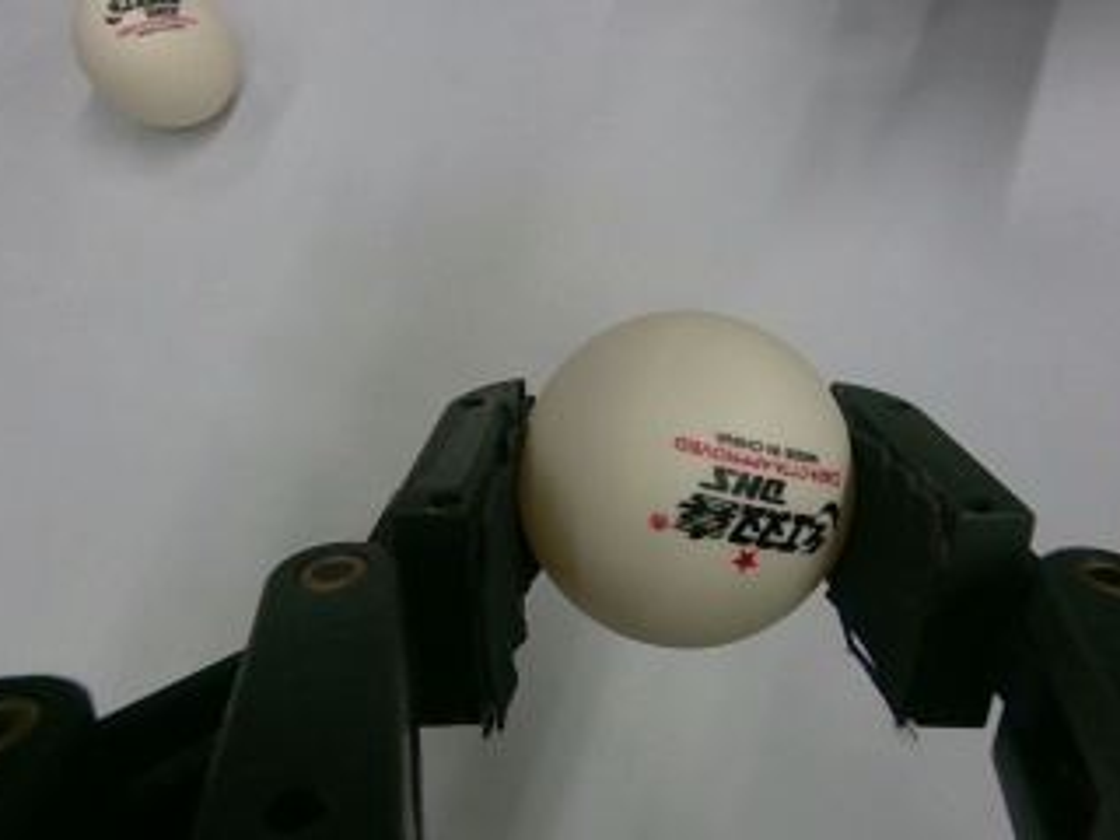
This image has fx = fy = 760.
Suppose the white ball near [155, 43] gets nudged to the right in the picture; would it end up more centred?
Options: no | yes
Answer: yes
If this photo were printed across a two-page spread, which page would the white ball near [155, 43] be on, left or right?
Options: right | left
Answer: left
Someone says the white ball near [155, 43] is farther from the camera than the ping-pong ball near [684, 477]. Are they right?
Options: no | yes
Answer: yes
